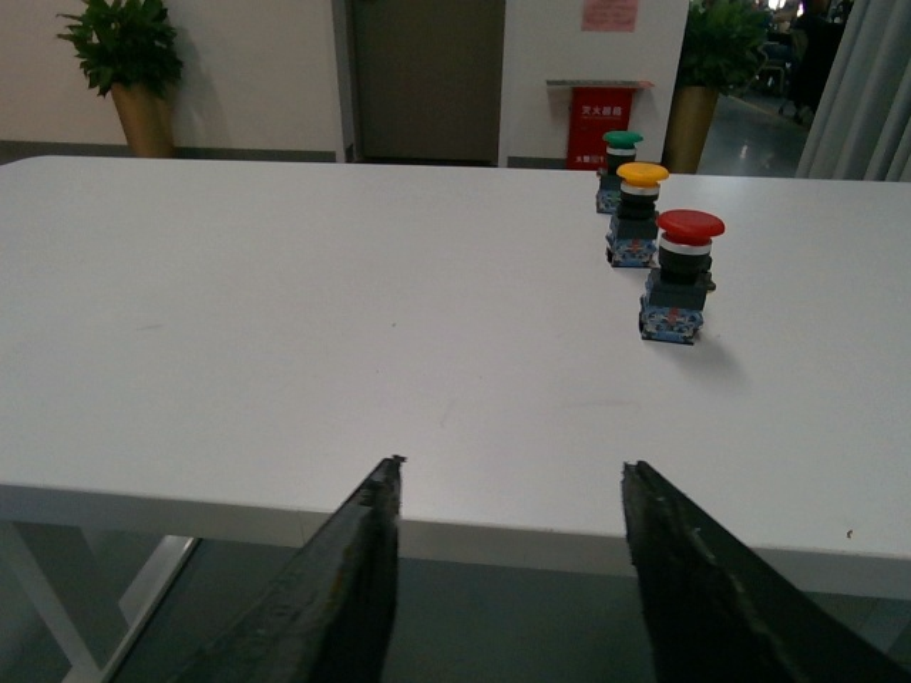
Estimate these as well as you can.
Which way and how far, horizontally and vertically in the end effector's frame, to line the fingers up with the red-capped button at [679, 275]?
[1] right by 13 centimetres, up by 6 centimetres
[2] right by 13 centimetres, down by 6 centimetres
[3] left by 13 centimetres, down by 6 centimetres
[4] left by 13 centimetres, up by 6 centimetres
[2] right by 13 centimetres, down by 6 centimetres

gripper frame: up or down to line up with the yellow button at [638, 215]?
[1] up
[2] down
[2] down

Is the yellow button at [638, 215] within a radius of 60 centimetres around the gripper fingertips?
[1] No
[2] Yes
[2] Yes

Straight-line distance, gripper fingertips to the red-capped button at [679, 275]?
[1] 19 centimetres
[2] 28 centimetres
[2] 28 centimetres

